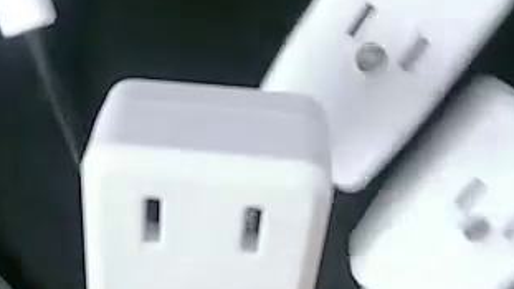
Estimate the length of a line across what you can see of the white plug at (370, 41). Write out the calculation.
True size ≈ 3.1 cm
Endpoints: (315, 0), (442, 95)
Apparent size = √((442 − 315)² + (95 − 0)²) = 159 px
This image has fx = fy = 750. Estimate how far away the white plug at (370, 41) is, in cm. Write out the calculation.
Depth = focal length × true size ÷ apparent size = 750 × 3.1 ÷ 159 = 14.6 cm
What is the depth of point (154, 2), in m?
0.164
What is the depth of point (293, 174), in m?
0.095
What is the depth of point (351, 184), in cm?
15.8
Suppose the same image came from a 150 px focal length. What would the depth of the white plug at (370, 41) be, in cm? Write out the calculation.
Depth = focal length × true size ÷ apparent size = 150 × 3.1 ÷ 159 = 2.9 cm
